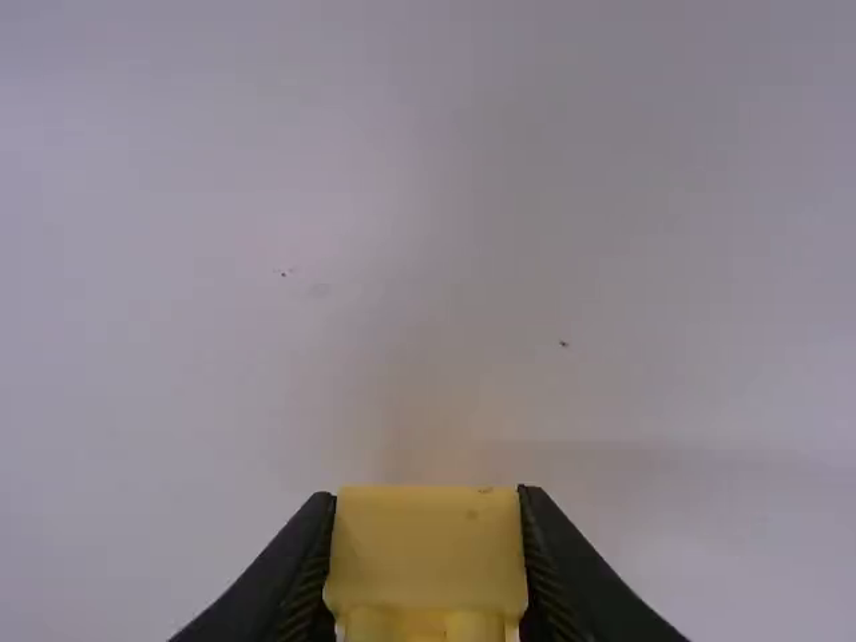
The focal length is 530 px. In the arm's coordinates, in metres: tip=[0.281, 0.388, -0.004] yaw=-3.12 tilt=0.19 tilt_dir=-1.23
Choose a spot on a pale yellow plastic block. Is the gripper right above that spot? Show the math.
Pale yellow plastic block: at (425, 550)
Going straight down, the gripper lands at: (433, 519)
Offset right in the picture ≈ -0.001 m
Offset up in the picture ≈ 0.002 m
Picture right, in the arm's axes = (cos(yaw), sin(yaw)) = (cos(-3.12), sin(-3.12)) = (-1.000, -0.022)
Picture up, in the arm's axes = (-sin(yaw), cos(yaw)) = (0.022, -1.000)
Move = offset right · picture right + offset up · picture up = -0.001 · (-1.000, -0.022) + 0.002 · (0.022, -1.000) = (0.001, -0.002) m
New position = tip + move = (0.281, 0.388) + (0.001, -0.002) = (0.282, 0.386) m
Distance to move = √(0.001² + (-0.002)²) = 0.002 m
Lined up (within 0.02 m)? 0.002 < 0.02, so yes
